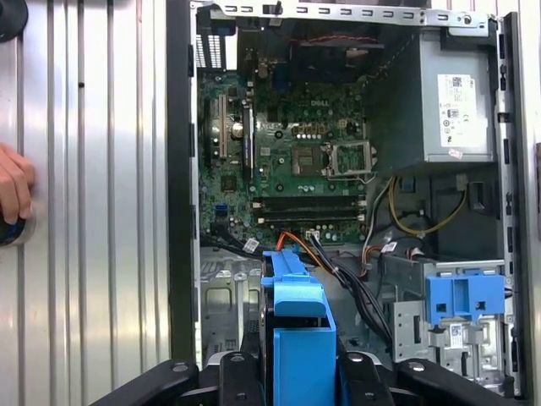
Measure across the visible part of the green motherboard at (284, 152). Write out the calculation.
Physical size ≈ 19.5 cm
Opposite edges: (284, 91), (284, 228)
Size in pixels = 228 − 91 = 137 px
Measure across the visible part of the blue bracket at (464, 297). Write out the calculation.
Physical size ≈ 4.5 cm
Opposite edges: (463, 274), (466, 318)
Size in pixels = √((466 − 463)² + (318 − 274)²) = 44 px
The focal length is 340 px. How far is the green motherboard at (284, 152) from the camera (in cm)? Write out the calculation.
Depth = focal length × physical size / size in pixels = 340 × 19.5 / 137 = 48.4 cm
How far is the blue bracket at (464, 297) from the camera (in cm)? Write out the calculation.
Depth = focal length × physical size / size in pixels = 340 × 4.5 / 44 = 34.8 cm
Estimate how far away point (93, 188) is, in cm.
46.3
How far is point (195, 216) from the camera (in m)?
0.310
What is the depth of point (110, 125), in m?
0.469
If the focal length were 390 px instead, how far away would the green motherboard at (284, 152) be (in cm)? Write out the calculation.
Depth = focal length × physical size / size in pixels = 390 × 19.5 / 137 = 55.5 cm
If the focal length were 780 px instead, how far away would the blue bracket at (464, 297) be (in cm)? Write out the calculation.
Depth = focal length × physical size / size in pixels = 780 × 4.5 / 44 = 79.8 cm
